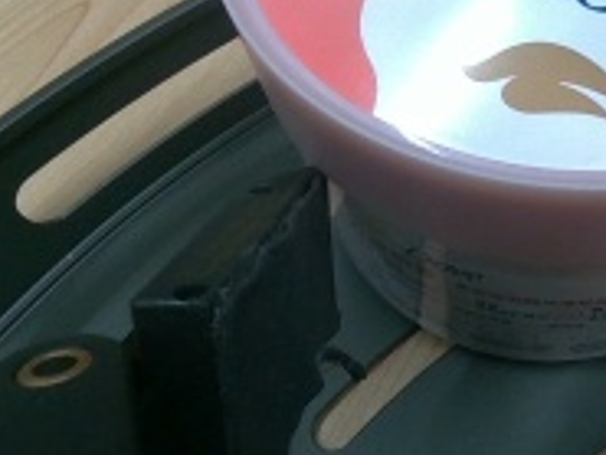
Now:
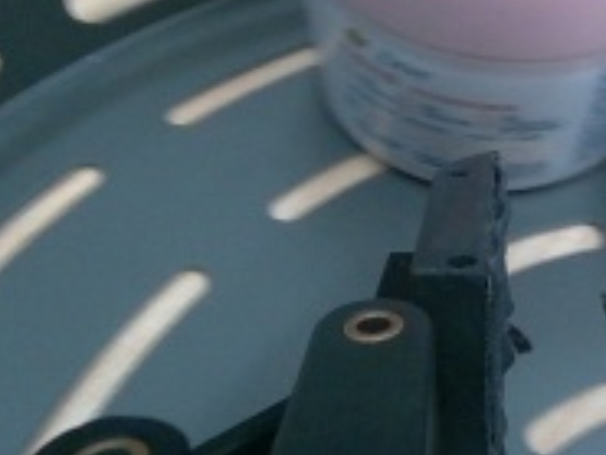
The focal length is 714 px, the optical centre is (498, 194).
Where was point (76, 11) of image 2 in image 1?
[35, 211]
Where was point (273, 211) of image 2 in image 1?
[322, 436]
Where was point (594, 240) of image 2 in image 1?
out of view
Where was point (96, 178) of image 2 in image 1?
hidden
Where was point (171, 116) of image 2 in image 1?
hidden
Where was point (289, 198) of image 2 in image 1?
[338, 409]
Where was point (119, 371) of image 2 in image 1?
out of view
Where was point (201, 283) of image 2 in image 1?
out of view
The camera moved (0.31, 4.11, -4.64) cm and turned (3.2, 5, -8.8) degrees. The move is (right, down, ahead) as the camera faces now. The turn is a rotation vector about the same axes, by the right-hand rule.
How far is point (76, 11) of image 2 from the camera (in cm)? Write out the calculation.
Match in image 1: (35, 211)
Lens distortion: small
Without the rotation = (35, 211) rotated by (-3.2, -5, 8.8) degrees = (-59, 173)
Disparity in y = 173 - 11 = 162 px
Pixels from centre = 173 - 194 = -21 px
Depth = (focal length * move down - pixels from centre * move ahead) / disparity = (714 * 4.11 - (-21) * (-4.64)) / 162 = (2934.54 - 97.44) / 162 = 2837.1 / 162 = 17.5 cm
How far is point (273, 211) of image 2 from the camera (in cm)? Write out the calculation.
Match in image 1: (322, 436)
Lens distortion: small
Without the rotation = (322, 436) rotated by (-3.2, -5, 8.8) degrees = (210, 452)
Disparity in y = 452 - 211 = 241 px
Pixels from centre = 452 - 194 = 258 px
Depth = (focal length * move down - pixels from centre * move ahead) / disparity = (714 * 4.11 - 258 * (-4.64)) / 241 = (2934.54 - (-1197.12)) / 241 = 4131.66 / 241 = 17.1 cm
